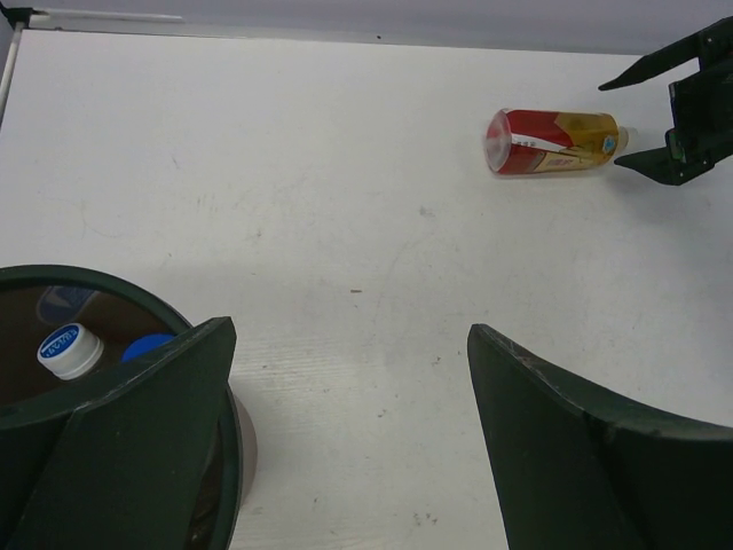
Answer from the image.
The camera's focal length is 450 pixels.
In this image, the depth of the spot at pixel 211,426 is roughly 13 cm.
The depth gap between the spot at pixel 419,371 and the farther spot at pixel 255,108 is 9 cm.
The white-capped bottle at 69,350 lies at roughly 26 cm from the camera.
Measured in 3D, the distance from the spot at pixel 419,371 to the white-capped bottle at 69,350 is 32 cm.
From the lens, the spot at pixel 669,319 is about 52 cm away.
Between the spot at pixel 686,282 and the spot at pixel 699,485, the object deeper in the scene is the spot at pixel 686,282.
Along the camera's viewing axis, the spot at pixel 538,157 is 52 cm out.
